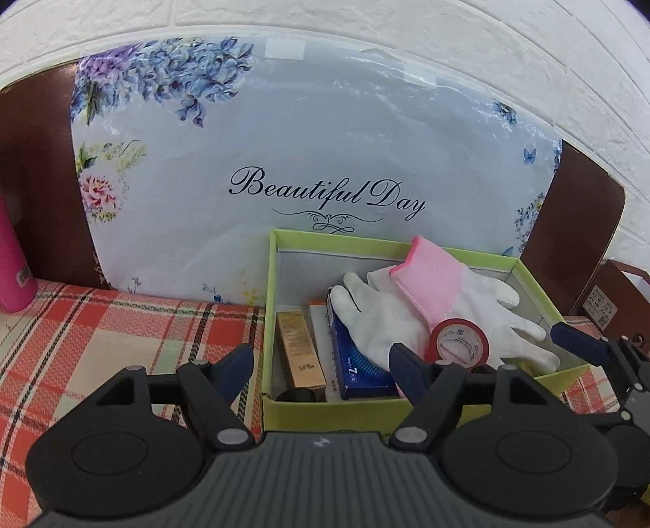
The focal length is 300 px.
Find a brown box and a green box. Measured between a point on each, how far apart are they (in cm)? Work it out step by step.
Brown box: at (303, 371), depth ≈ 21.7 cm
Green box: at (305, 262), depth ≈ 28.0 cm
Offset in the image plane ≈ 8.3 cm
Depth offset = 28.0 − 21.7 = 6.3 cm
Total distance = √(offset in the image plane² + depth offset²) = √(8.3² + 6.3²) = 10.4 cm
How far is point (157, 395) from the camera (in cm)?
8.8
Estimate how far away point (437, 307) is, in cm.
22.0
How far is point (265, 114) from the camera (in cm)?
20.6
